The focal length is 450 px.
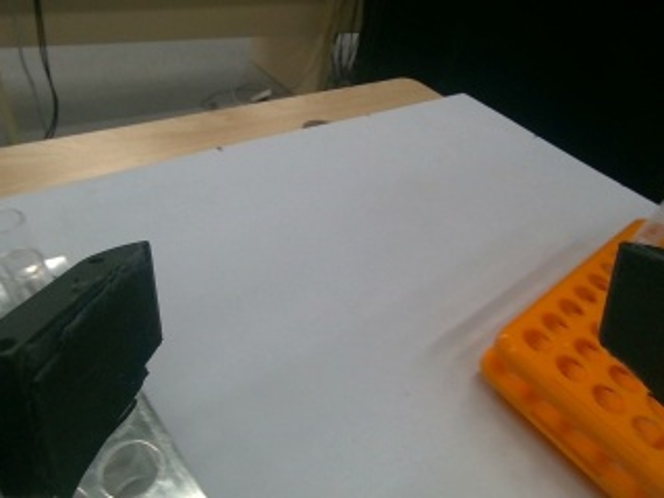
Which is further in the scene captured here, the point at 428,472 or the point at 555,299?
the point at 555,299

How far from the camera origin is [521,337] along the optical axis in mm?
259

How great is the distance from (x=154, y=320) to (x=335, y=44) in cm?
195.9

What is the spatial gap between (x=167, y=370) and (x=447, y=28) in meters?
1.423

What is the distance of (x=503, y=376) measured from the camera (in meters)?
0.268

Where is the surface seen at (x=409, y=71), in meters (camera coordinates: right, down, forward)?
(0.258, -0.589, 1.487)

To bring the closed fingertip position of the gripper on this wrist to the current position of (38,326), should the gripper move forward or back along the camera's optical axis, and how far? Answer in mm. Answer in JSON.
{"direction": "back", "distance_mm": 53}

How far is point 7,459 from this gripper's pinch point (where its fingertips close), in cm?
7.9

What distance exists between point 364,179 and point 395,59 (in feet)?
3.858

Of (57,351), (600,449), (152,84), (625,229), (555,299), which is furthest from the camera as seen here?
(152,84)

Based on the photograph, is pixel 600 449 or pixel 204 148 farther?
pixel 204 148

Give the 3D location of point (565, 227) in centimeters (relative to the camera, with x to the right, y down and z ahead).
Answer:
(23.0, -2.1, 44.2)

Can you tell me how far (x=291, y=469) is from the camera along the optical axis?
0.228 meters

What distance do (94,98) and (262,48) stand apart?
32.50 inches

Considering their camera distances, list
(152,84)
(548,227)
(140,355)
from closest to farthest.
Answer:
(140,355) → (548,227) → (152,84)

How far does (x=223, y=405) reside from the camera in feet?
0.806

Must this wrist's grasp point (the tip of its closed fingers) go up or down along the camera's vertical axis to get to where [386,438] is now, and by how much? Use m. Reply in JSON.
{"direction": "down", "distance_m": 0.100}

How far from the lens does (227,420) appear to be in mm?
240

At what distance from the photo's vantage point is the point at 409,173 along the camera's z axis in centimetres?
46.2

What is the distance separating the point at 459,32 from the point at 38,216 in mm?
1339

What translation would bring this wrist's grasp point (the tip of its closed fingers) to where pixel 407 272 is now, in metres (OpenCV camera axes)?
(0.049, 0.012, 0.240)

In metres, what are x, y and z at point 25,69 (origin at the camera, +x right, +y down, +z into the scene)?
(-0.909, -0.534, 1.316)

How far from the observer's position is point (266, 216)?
1.213ft

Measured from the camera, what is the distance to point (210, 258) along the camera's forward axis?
32.4 cm

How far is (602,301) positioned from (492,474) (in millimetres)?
137

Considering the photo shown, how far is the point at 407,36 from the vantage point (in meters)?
1.422

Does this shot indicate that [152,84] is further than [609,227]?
Yes
